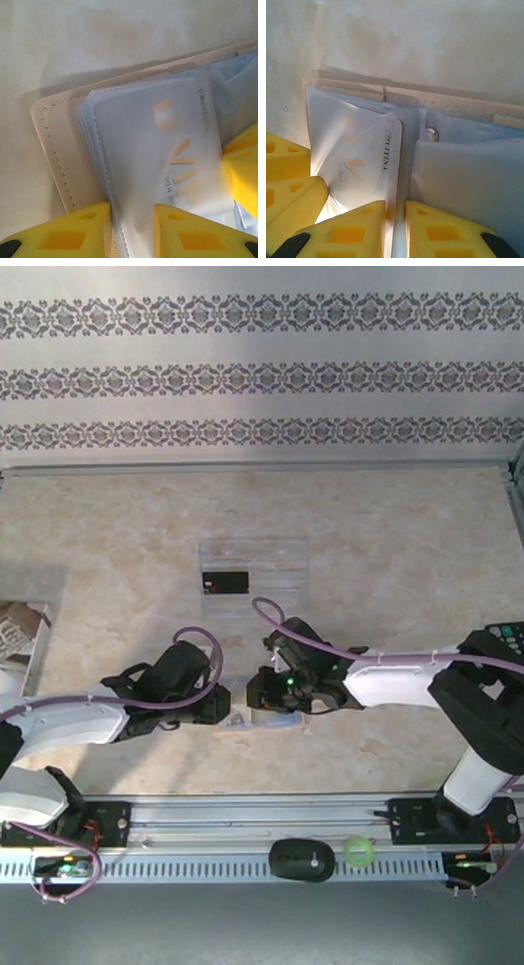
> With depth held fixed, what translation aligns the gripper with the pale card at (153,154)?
Slide 0.008 m right and 0.019 m up.
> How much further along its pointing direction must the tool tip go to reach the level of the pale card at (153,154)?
0.013 m more.
